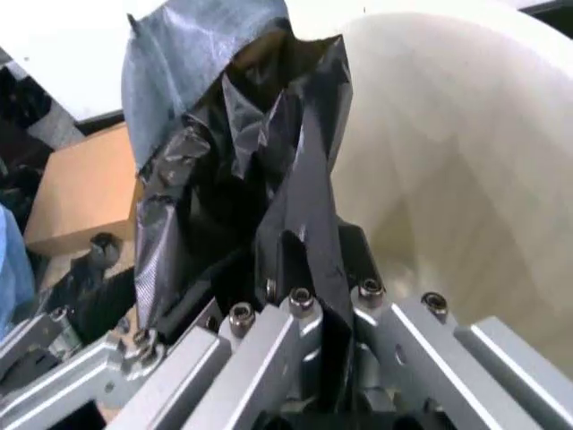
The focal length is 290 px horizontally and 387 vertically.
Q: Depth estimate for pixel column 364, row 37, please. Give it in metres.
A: 0.211
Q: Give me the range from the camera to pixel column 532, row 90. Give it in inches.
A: 6.6
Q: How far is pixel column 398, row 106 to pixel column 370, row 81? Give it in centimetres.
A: 2.8
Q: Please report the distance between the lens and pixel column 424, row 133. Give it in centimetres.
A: 23.7
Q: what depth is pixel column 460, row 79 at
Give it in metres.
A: 0.196
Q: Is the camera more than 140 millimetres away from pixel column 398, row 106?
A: Yes
